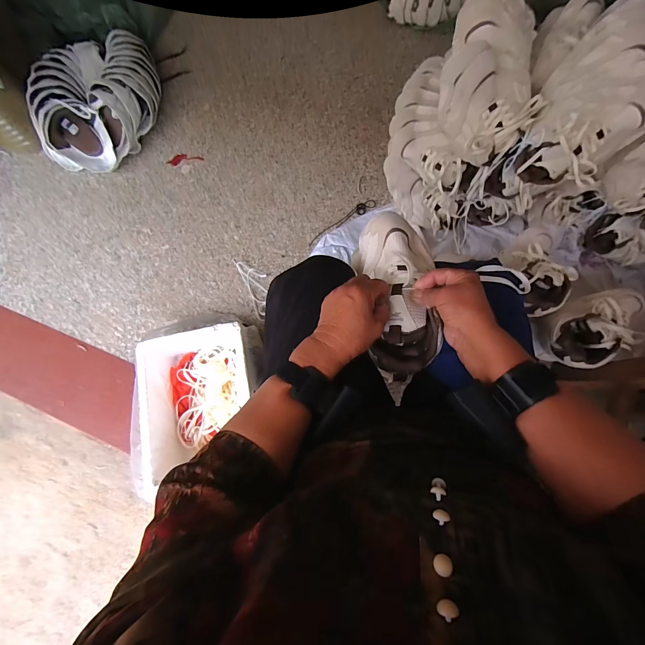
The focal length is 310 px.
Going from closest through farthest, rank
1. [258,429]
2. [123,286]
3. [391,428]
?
[258,429] < [391,428] < [123,286]

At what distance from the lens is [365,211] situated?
0.948 m

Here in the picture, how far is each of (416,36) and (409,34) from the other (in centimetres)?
2.4

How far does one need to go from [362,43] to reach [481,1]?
65.9cm

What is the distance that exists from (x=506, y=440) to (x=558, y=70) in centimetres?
72.6

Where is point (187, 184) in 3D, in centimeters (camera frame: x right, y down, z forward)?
(-43.4, -44.3, 99.6)

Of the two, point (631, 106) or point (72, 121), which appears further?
point (72, 121)

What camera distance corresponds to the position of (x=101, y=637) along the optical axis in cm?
15.1

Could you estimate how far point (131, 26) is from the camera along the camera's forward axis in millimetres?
1051

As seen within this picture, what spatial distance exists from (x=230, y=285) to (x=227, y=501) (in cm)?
74.1

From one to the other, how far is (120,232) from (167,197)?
18.2 centimetres

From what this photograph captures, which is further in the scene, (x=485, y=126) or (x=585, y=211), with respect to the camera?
(x=585, y=211)

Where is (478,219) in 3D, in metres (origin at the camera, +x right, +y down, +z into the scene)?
(0.425, -0.282, 0.845)

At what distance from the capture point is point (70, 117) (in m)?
0.944

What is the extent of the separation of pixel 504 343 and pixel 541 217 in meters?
0.710

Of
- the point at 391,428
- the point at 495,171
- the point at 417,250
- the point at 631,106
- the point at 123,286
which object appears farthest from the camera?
the point at 123,286

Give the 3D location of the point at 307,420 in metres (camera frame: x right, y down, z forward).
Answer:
(-0.016, 0.106, 0.334)

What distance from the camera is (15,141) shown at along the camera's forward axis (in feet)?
3.202

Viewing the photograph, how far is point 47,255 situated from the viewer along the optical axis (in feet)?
3.137

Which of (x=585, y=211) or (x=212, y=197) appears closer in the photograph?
(x=585, y=211)

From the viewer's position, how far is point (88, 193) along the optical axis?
999mm

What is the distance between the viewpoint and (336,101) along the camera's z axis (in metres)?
1.044

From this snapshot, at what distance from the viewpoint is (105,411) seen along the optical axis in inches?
33.93
